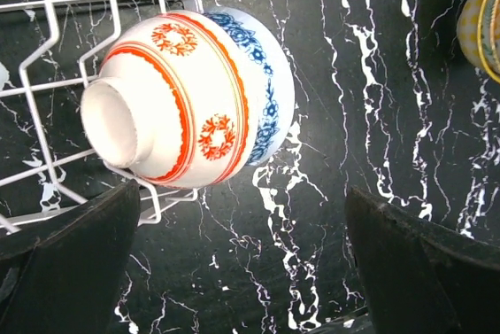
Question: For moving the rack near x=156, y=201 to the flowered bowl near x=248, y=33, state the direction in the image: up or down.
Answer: up

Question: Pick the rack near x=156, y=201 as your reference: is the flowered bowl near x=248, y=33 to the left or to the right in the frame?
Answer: right

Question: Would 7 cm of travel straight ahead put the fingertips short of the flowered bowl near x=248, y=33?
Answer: Yes.

